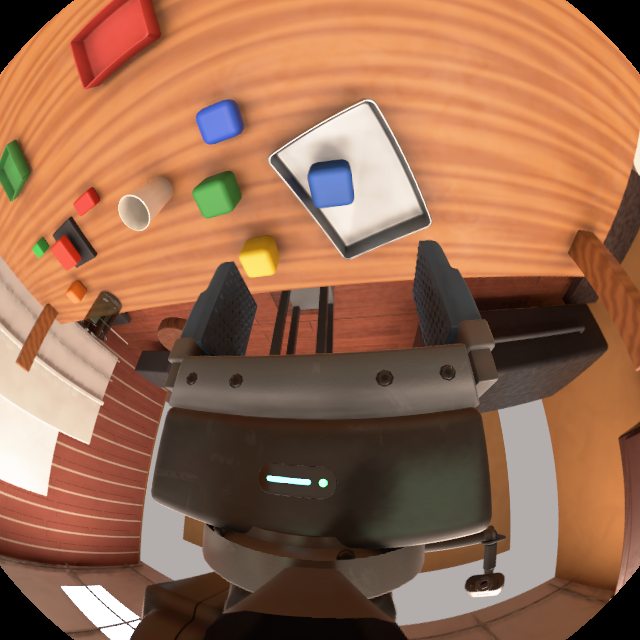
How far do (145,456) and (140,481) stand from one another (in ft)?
1.264

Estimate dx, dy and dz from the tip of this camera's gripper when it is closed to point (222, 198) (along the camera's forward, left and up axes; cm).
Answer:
(9.2, 10.7, 10.5)

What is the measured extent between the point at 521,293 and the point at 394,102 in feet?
6.302

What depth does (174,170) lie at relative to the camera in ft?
0.734

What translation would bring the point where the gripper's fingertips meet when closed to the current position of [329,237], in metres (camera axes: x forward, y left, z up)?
(0.145, -0.007, 0.073)

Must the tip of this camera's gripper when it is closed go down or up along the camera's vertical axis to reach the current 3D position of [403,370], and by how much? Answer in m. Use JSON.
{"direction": "down", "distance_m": 0.038}

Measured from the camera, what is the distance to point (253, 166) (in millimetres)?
230

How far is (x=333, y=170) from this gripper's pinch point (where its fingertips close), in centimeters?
13.3

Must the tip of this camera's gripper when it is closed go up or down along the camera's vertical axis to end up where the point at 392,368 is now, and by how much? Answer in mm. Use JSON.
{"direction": "down", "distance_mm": 37}

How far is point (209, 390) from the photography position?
68 millimetres

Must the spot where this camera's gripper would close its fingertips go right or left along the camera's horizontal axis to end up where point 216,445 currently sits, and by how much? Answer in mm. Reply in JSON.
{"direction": "left", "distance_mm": 32}

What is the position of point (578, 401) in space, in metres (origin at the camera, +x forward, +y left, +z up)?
(1.424, -2.760, -0.870)

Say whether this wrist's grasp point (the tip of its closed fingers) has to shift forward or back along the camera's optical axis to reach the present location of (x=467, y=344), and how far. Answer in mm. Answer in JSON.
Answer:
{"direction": "back", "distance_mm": 61}

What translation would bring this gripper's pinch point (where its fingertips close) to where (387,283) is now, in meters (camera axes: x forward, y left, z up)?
(1.335, -0.416, 0.203)

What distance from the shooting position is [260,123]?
190mm

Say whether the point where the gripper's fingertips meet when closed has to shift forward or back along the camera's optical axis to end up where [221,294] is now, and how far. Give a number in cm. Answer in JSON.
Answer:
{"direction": "back", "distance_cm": 2.0}

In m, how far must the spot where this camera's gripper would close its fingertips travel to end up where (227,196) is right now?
0.175

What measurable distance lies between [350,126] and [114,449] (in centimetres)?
353.0

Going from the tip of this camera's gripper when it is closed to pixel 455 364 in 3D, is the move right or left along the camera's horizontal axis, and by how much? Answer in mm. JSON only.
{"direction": "right", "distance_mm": 34}

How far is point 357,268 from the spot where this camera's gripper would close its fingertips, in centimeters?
23.0
